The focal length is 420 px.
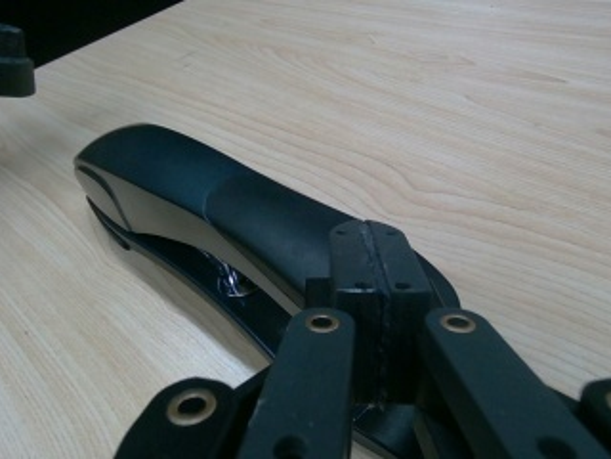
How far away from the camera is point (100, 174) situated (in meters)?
0.21

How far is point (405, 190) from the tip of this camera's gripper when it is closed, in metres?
0.14

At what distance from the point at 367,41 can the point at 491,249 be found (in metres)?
0.27

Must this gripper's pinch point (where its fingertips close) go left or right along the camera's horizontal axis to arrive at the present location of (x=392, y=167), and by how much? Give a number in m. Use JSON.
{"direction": "right", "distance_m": 0.040}

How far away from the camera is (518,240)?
0.20 m

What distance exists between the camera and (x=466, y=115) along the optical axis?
28.4cm

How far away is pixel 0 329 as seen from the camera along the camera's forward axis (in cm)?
22.0

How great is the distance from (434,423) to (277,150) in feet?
0.80

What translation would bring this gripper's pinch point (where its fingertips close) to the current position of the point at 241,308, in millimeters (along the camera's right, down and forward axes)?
(-43, 27, 77)

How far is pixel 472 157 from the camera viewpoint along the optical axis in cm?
25.4

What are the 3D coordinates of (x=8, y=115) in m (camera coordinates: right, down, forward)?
(-0.273, -0.105, 0.395)

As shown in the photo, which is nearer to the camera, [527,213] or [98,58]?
[527,213]

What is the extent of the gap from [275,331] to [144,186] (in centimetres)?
8.7

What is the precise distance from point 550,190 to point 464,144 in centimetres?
6.2

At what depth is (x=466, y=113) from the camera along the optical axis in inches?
11.27

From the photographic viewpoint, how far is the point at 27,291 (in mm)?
236

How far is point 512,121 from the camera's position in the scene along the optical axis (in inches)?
10.72

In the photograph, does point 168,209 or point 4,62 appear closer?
point 168,209

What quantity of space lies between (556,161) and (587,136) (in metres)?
0.03

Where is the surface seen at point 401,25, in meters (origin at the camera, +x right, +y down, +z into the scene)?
(0.096, -0.201, 0.404)

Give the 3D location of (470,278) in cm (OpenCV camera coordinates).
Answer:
(8.0, 2.3, 19.5)

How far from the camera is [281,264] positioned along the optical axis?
14.2cm

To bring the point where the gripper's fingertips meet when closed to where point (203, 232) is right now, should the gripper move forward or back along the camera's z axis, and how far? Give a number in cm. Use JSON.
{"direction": "forward", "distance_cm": 6.5}

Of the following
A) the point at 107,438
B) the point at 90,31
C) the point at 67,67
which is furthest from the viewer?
the point at 90,31

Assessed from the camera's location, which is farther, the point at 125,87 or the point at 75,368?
the point at 125,87

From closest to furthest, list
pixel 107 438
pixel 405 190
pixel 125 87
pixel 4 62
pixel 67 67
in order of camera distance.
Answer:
1. pixel 107 438
2. pixel 405 190
3. pixel 4 62
4. pixel 125 87
5. pixel 67 67

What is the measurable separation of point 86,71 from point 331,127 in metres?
0.29
